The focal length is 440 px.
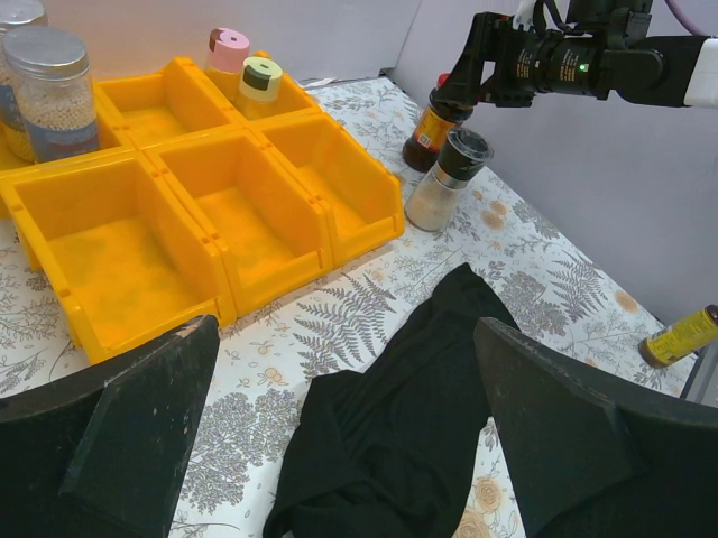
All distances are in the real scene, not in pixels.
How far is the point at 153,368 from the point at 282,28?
68.1 cm

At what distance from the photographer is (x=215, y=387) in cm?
38.3

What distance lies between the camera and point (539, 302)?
1.961 feet

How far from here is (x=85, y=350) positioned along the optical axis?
32.0 centimetres

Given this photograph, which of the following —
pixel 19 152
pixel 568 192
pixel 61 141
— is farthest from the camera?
pixel 568 192

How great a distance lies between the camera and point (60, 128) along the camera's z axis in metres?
0.379

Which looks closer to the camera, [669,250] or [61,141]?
[61,141]

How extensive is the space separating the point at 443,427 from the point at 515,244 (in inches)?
13.66

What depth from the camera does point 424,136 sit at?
648 mm

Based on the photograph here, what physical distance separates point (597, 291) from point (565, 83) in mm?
337

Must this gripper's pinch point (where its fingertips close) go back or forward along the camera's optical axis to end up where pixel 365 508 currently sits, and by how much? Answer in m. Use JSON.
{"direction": "forward", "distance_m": 0.166}

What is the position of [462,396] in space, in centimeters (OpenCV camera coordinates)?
(11.3, 12.4, 44.3)

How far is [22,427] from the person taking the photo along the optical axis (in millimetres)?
63

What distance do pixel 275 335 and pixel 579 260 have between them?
20.20 inches

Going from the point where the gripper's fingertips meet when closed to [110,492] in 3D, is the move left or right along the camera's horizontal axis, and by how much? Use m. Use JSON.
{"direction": "left", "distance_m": 0.045}

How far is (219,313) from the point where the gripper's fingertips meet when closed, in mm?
265

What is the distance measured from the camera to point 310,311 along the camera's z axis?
46.4 cm

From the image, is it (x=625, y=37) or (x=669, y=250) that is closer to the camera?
(x=625, y=37)

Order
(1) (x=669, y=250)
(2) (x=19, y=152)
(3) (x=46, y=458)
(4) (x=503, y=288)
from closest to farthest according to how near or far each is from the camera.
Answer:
(3) (x=46, y=458), (2) (x=19, y=152), (4) (x=503, y=288), (1) (x=669, y=250)

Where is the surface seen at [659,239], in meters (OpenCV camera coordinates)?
(0.474, -0.052, 0.668)

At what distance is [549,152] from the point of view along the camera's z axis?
736 millimetres

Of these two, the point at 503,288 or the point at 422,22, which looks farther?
the point at 422,22

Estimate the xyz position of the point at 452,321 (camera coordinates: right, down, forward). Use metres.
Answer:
(0.110, 0.052, 0.472)

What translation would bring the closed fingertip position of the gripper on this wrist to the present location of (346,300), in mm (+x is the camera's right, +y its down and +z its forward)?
(-3, 13, 339)

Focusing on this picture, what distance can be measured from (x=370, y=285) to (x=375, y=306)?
0.097 ft

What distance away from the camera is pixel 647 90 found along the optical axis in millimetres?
392

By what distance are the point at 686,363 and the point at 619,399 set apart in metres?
0.705
